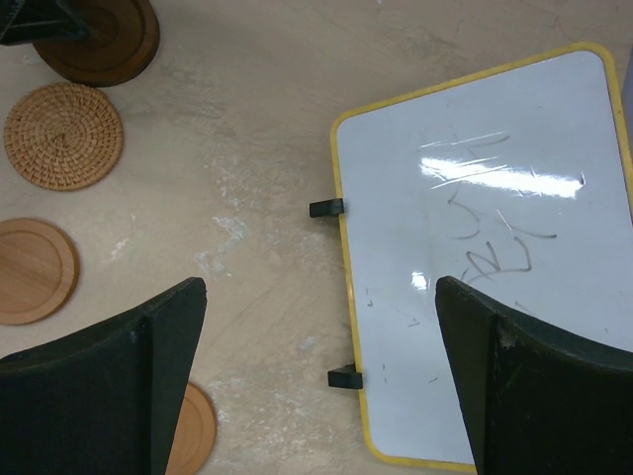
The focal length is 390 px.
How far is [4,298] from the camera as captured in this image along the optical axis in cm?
32.1

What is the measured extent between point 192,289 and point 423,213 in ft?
0.719

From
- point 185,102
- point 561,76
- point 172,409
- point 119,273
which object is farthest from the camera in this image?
point 185,102

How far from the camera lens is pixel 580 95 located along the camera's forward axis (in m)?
0.265

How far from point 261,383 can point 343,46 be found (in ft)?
1.101

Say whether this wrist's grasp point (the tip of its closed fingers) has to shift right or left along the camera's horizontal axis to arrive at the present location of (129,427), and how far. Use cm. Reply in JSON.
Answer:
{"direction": "left", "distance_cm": 4.5}

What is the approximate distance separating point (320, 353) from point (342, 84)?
0.261m

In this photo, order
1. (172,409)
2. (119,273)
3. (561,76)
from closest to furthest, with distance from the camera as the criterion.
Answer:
(172,409), (561,76), (119,273)

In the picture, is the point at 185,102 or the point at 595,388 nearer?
the point at 595,388

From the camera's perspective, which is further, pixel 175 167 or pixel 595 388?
pixel 175 167

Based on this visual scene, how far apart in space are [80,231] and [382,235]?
26.4cm

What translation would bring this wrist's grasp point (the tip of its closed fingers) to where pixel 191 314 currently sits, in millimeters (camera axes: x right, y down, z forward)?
(-44, 9, -16)

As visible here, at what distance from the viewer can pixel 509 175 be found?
28.3 centimetres

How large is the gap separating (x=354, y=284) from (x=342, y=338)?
0.058 metres

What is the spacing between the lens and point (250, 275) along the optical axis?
354 mm

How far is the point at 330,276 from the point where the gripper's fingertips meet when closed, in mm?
214

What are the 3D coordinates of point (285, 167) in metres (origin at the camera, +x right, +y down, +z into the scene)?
(-0.036, -0.071, 0.369)

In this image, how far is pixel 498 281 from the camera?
0.285m

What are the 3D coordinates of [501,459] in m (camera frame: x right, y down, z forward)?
(0.045, 0.055, 0.097)

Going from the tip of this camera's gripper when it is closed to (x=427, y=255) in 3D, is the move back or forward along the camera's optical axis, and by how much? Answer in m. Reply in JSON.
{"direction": "forward", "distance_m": 0.158}

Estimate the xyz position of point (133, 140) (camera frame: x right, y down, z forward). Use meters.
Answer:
(-0.175, -0.094, 0.354)

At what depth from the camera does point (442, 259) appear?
0.303 metres

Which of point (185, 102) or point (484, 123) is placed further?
point (185, 102)

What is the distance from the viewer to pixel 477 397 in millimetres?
111

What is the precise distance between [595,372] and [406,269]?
0.254 meters

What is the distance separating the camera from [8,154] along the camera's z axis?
336 mm

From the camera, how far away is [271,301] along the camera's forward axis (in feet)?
1.159
